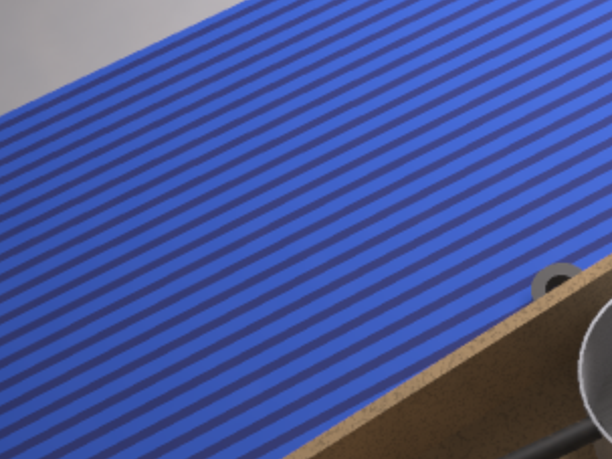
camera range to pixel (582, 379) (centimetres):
99.8
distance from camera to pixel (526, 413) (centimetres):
111.3
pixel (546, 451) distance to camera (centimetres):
95.6
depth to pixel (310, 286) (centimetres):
127.1
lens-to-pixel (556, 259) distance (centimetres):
120.4
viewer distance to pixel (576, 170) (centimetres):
126.0
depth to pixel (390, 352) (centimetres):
119.7
